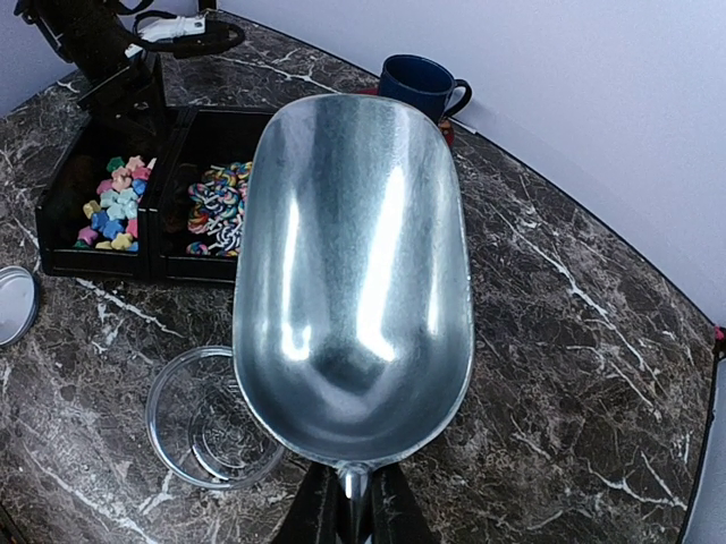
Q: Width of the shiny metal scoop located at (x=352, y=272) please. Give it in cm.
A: Approx. 6.3 cm
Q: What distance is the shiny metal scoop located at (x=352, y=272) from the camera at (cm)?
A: Approx. 11.3 cm
